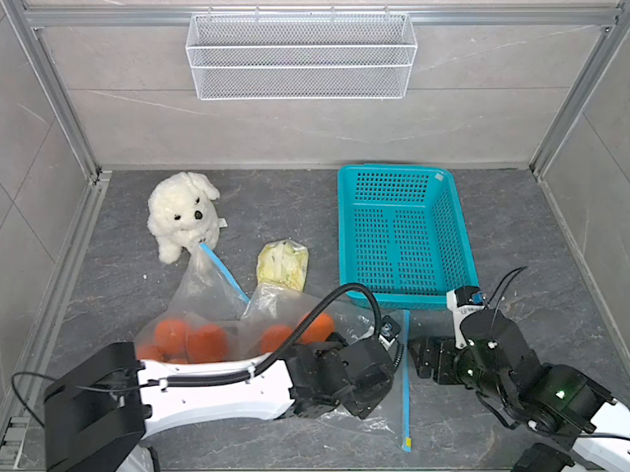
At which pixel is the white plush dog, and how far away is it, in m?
(183, 214), 0.916 m
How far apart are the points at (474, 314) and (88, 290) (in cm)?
78.1
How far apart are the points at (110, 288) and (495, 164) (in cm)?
101.3
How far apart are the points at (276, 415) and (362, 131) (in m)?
0.805
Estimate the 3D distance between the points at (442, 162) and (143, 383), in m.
1.022
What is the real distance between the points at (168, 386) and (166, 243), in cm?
58.8
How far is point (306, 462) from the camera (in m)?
0.794
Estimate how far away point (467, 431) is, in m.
0.823
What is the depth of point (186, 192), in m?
0.912
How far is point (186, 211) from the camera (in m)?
0.911
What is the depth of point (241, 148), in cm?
123.0
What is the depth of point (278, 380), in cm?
54.7
